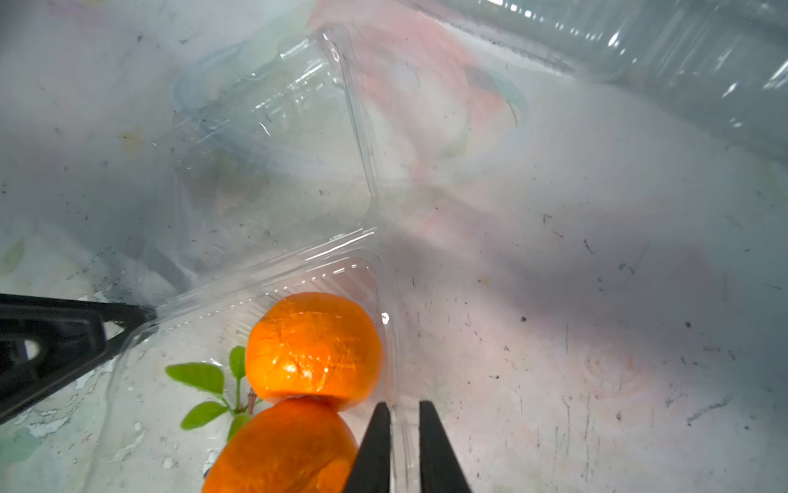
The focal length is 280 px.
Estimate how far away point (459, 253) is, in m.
0.19
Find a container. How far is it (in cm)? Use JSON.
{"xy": [299, 224], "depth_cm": 20.3}
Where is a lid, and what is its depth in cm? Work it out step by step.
Location: (266, 182)
Opposite edges: (160, 178), (369, 129)
Span in pixels = √((369 − 160)² + (178 − 129)²) = 215 px
Real span ≈ 17.2 cm
Distance = focal length × real span / span in pixels = 280 × 17.2 / 215 = 22.4 cm
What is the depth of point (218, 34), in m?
0.23
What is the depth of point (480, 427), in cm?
17.4
